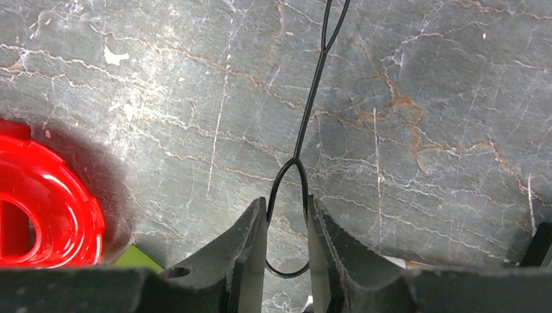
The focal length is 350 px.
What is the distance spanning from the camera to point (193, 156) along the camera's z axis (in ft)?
0.571

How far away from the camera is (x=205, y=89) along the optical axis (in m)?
0.164

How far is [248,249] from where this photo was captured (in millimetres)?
90

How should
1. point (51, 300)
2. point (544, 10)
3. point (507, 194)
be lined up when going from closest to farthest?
point (51, 300), point (544, 10), point (507, 194)

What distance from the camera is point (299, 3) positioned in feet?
0.497

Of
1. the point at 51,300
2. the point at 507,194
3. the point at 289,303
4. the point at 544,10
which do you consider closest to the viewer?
the point at 51,300

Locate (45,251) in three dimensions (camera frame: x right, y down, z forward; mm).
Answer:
(-113, 47, 174)

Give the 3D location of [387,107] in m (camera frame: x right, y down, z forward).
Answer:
(0.053, -0.023, 0.163)

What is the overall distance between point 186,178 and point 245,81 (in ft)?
0.189

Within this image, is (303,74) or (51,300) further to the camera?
(303,74)

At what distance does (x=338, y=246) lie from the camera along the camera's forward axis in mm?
91

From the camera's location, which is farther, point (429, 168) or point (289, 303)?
point (289, 303)

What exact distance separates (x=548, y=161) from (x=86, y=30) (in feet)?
0.750

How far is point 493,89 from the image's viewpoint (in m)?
0.159

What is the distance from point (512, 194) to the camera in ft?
0.571

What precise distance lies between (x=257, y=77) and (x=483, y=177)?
0.406 feet

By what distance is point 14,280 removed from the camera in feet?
0.113

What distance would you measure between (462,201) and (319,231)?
0.111 m

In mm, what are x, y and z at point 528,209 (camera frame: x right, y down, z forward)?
(133, 28, 176)

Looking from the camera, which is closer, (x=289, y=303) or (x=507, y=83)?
(x=507, y=83)

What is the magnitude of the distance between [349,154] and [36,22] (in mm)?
153

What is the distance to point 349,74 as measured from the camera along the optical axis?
16.0 cm

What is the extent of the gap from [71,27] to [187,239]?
0.114 meters
